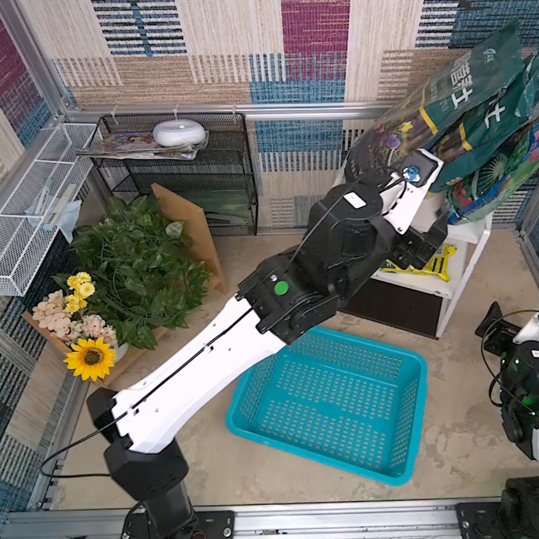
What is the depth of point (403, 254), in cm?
51.5
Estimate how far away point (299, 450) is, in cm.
74.4
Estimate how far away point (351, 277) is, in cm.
44.6
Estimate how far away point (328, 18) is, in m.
0.817
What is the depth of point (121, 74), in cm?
89.4
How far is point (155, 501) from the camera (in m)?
0.478
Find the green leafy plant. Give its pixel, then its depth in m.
(129, 255), 0.838 m
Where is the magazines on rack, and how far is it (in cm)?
(135, 144), 92.7 cm
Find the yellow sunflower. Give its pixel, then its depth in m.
(89, 359), 0.712 m
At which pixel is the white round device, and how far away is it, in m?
(177, 132), 0.878 m
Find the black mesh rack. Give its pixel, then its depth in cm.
(221, 179), 112.9 cm
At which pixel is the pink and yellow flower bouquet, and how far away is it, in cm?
(62, 313), 75.6 cm
